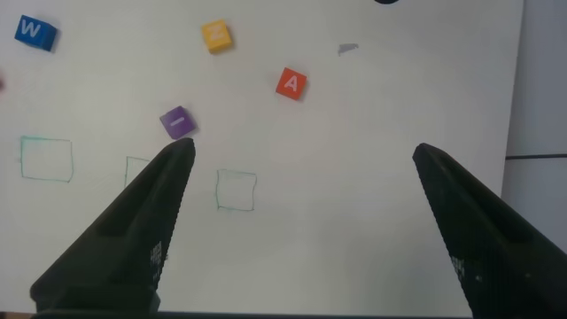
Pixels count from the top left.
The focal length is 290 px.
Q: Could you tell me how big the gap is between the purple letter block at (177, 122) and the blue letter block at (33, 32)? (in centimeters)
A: 15.4 centimetres
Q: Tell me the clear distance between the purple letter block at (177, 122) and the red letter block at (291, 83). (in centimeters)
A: 10.8 centimetres
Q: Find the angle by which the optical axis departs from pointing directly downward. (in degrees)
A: 6 degrees
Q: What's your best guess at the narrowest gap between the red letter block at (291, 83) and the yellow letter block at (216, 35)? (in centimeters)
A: 7.0 centimetres
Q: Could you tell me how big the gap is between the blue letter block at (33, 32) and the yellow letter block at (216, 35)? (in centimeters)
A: 17.3 centimetres
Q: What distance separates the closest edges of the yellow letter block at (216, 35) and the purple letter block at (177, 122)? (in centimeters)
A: 7.7 centimetres
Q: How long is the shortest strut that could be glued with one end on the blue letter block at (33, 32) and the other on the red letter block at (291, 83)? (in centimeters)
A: 27.0 centimetres
